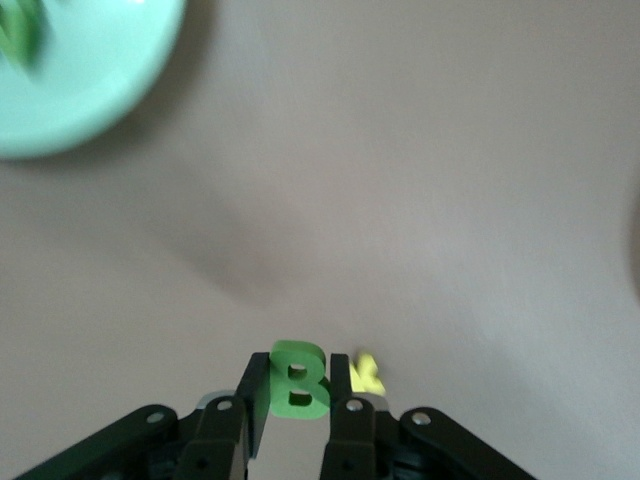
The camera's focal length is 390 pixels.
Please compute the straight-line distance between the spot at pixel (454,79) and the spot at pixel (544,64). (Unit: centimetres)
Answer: 5.1 cm
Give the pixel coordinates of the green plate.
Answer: (70,75)
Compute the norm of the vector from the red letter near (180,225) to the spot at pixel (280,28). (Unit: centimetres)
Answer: No red letter in view
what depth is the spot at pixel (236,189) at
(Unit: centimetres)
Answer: 22.4 cm
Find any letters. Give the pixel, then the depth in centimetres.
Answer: (22,34), 19.5 cm
